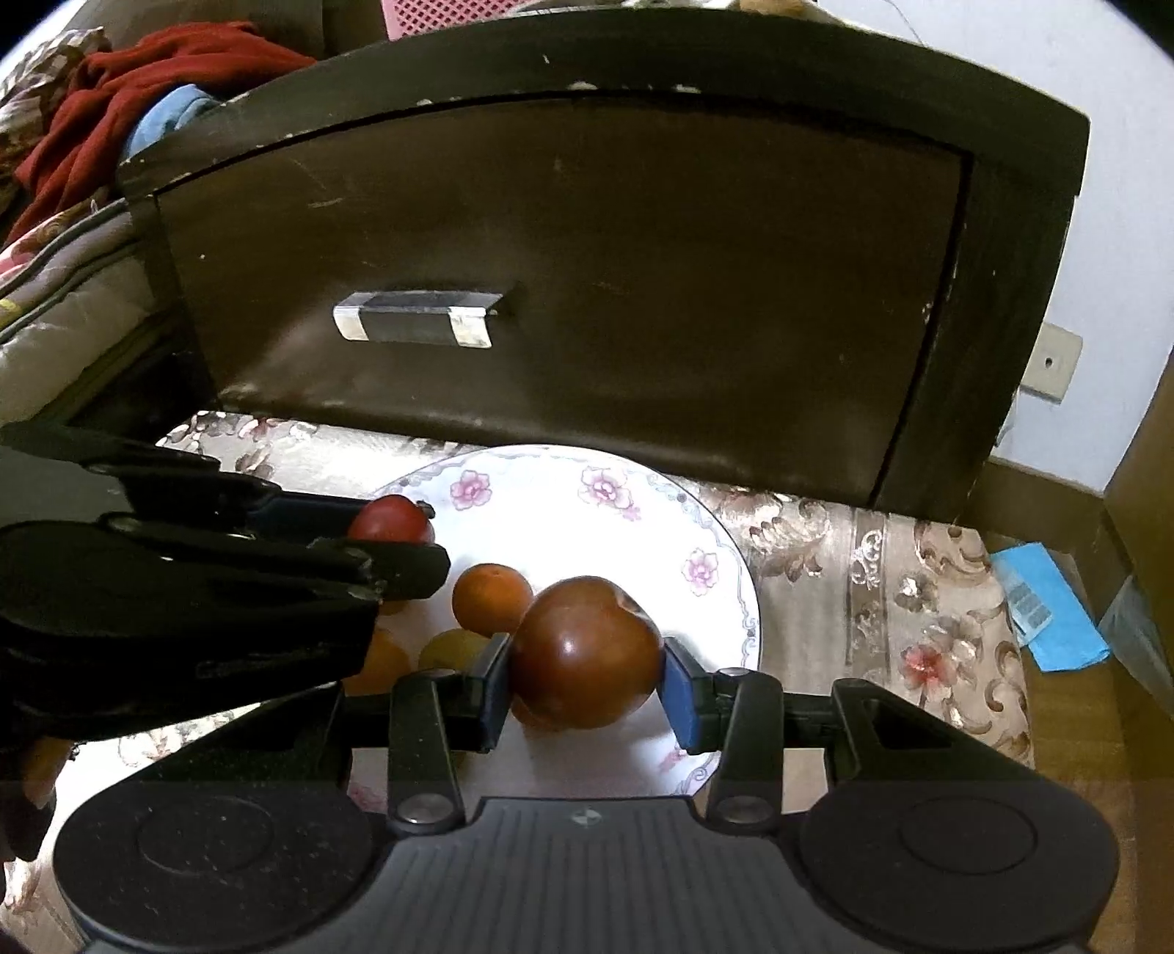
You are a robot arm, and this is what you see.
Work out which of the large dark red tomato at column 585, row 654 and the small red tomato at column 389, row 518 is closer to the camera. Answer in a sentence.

The large dark red tomato is closest.

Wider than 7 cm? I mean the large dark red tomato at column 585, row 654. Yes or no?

no

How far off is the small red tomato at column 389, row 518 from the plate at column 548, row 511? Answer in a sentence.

They're about 8.5 cm apart.

